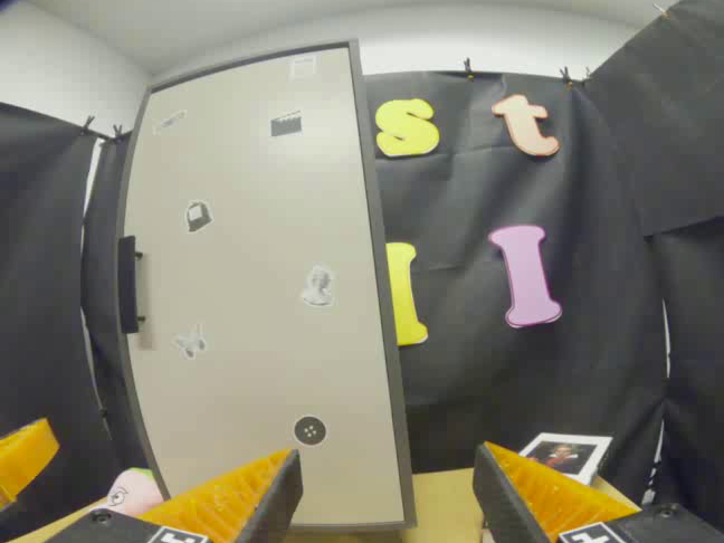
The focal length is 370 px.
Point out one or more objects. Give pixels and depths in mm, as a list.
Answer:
- box [565,455]: 549 mm
- handle [129,284]: 414 mm
- cabinet [264,295]: 428 mm

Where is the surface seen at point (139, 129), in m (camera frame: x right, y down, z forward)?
(-0.399, -0.305, 0.503)

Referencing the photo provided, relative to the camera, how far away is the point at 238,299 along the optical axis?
0.430 m

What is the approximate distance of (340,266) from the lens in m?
0.425

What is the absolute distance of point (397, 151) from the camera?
110.0cm

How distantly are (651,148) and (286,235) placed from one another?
0.858 metres

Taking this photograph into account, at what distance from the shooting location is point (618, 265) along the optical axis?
0.817 metres

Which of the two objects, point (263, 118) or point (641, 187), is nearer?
point (263, 118)

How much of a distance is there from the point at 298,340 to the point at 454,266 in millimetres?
692

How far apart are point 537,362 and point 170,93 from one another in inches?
45.75

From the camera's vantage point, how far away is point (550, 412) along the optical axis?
2.887 ft

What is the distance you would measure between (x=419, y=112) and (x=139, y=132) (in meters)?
0.895

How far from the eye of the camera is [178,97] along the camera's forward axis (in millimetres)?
502

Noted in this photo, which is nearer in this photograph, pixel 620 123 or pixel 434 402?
pixel 620 123

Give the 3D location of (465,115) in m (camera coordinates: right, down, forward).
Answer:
(0.334, -0.605, 1.062)

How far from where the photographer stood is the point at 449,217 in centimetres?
103.5

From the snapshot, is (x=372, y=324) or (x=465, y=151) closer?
(x=372, y=324)

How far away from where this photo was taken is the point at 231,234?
0.443m
